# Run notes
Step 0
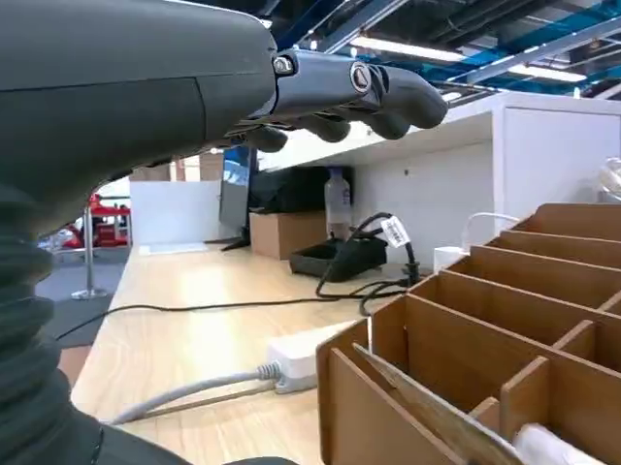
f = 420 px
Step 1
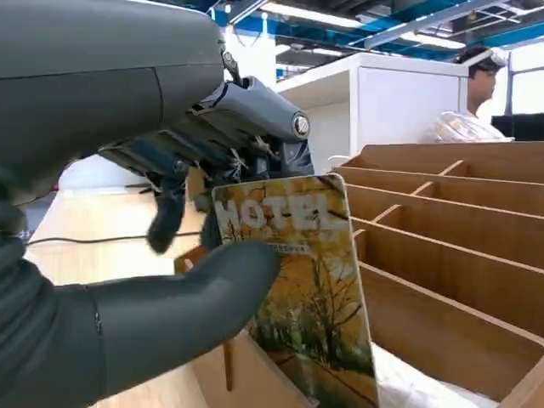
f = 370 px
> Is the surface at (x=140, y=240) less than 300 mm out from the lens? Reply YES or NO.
NO
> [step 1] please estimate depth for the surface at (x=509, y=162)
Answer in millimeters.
Roughly 191 mm from the viewpoint.
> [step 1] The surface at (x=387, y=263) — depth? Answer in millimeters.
Looks like 166 mm.
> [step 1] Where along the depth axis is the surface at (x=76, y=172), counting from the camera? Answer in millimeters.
Maybe 1395 mm.
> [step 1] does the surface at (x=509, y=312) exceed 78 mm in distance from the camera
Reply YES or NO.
YES
